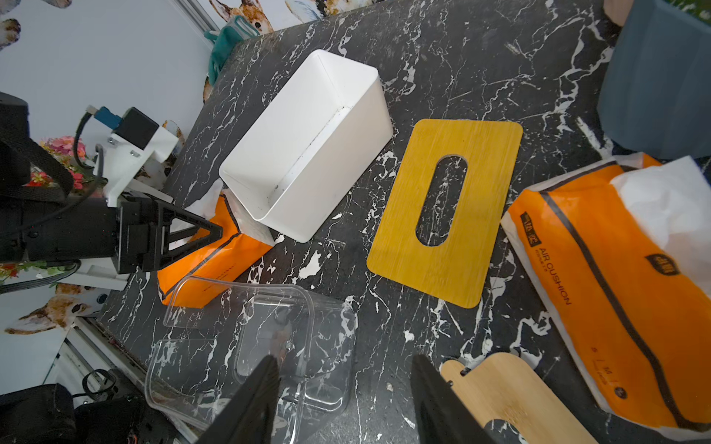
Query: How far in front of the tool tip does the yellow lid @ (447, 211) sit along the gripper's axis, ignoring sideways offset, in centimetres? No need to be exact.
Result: 21 centimetres
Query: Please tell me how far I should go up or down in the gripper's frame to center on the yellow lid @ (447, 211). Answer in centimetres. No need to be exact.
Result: 3 centimetres down
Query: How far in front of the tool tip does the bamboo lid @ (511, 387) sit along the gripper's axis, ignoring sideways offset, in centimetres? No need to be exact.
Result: 7 centimetres
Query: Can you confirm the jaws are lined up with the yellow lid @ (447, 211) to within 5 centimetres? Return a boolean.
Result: False
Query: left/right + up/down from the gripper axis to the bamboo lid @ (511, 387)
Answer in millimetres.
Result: 142 millimetres to the right, then 124 millimetres down
